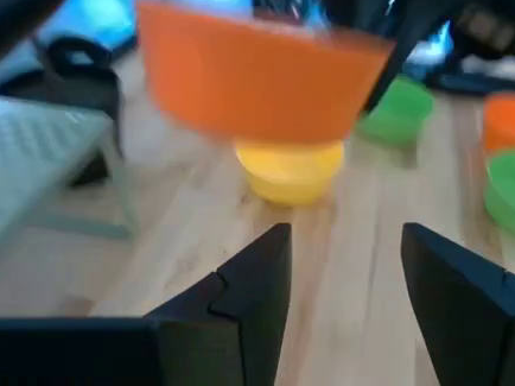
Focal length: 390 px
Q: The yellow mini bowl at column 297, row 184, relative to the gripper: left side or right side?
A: left
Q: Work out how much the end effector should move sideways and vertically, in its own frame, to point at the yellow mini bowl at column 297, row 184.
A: Shift 2.9 centimetres to the left and 8.6 centimetres down.
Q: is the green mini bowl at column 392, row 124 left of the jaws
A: no
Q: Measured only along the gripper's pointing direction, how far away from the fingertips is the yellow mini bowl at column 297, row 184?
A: 26.7 centimetres or so.
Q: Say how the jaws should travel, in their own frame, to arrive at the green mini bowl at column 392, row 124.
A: In the end effector's own frame, reaching the green mini bowl at column 392, row 124 takes a move of 8.8 centimetres to the right, 5.1 centimetres down and 39.5 centimetres forward.
